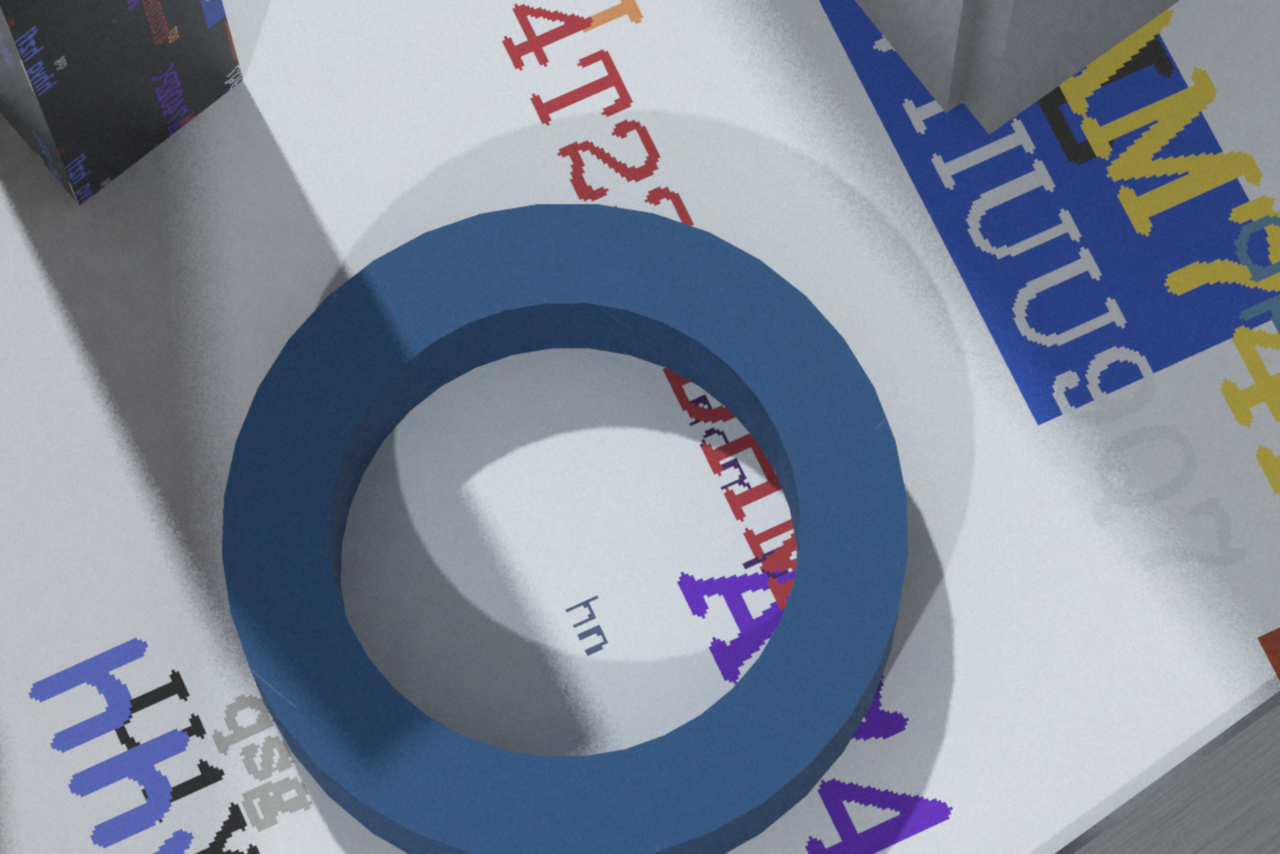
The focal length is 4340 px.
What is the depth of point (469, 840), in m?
0.684
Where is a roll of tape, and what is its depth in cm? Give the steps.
Location: (484, 318)
Edges: (223, 528), (906, 528)
Size in the image = 906 - 223 = 683 px
Physical size: about 11.0 cm
Distance = focal length * physical size / size in the image = 4340 * 11.0 / 683 = 69.9 cm
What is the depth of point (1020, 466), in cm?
72.6
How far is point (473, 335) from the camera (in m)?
0.716
